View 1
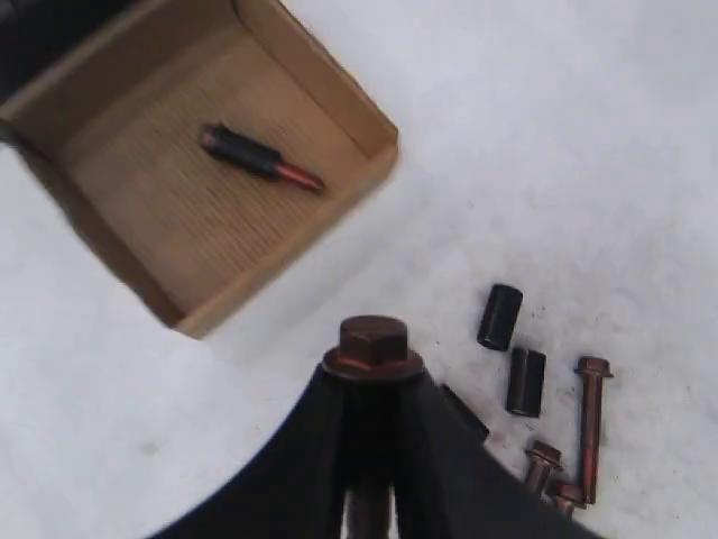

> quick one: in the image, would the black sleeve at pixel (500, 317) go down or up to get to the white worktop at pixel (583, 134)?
up
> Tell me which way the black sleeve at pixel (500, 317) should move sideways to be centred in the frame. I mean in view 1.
left
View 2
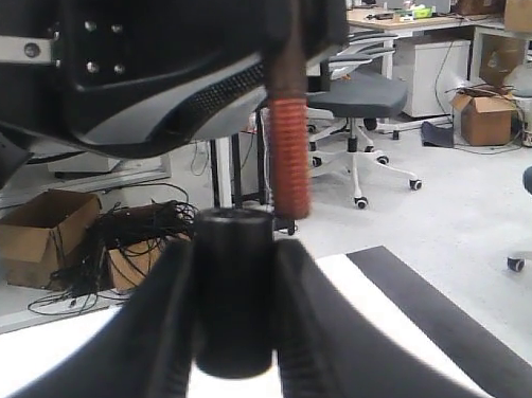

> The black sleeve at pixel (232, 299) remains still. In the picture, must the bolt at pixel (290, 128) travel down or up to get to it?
down
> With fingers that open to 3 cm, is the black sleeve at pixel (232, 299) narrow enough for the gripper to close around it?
yep
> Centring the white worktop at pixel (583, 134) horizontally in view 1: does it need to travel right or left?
left
